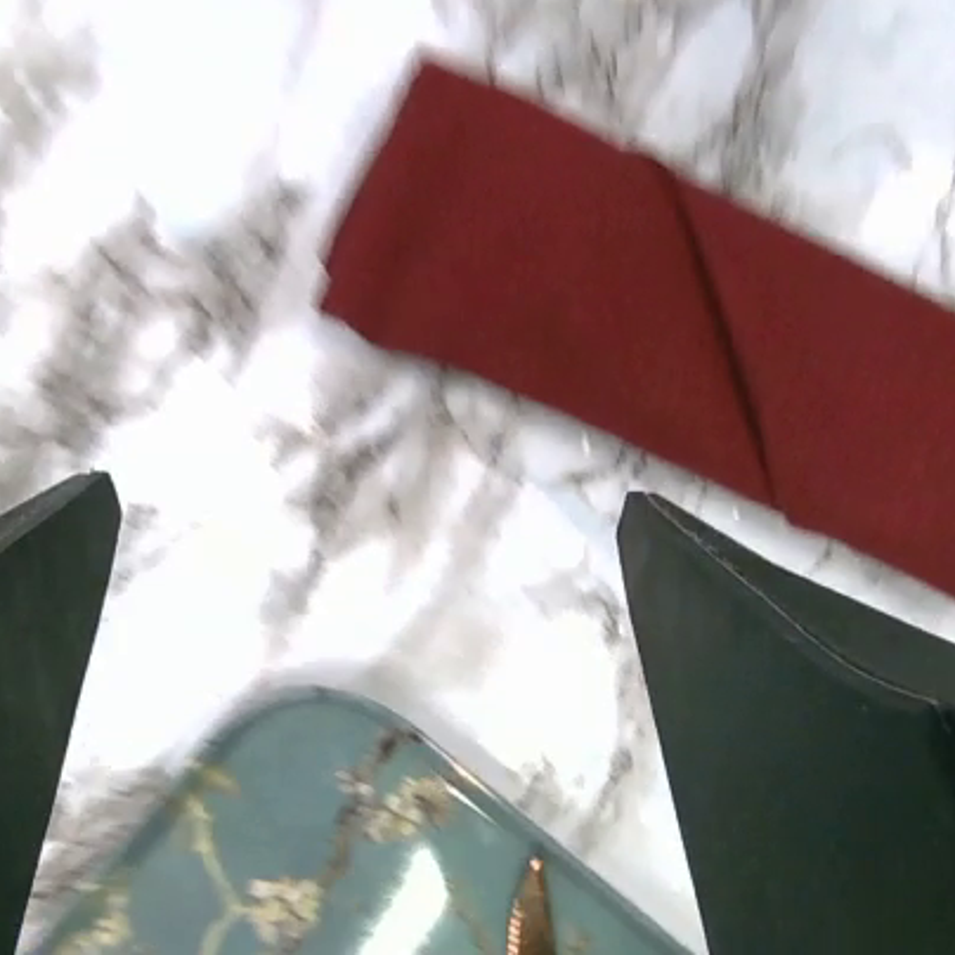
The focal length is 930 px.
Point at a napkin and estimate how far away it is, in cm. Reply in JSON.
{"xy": [530, 256], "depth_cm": 28.9}
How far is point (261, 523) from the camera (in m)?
0.316
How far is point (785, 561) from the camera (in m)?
0.318
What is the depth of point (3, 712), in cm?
11.0
